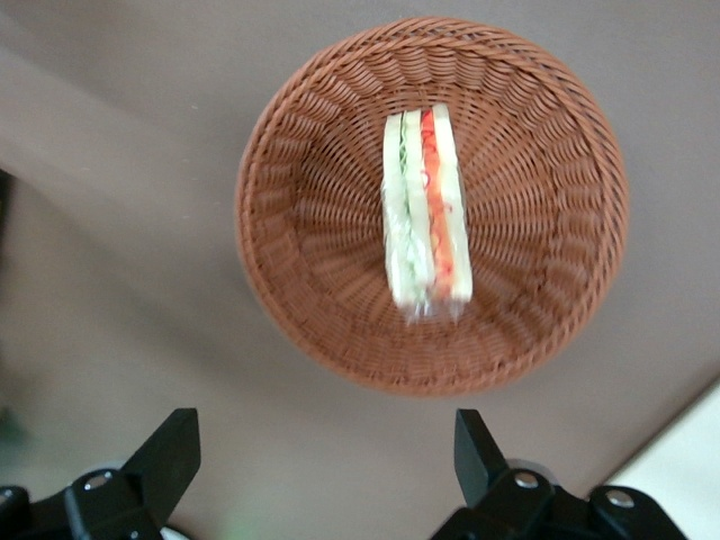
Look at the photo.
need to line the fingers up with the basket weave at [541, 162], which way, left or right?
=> Right
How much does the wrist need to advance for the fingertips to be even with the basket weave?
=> 20.3 centimetres
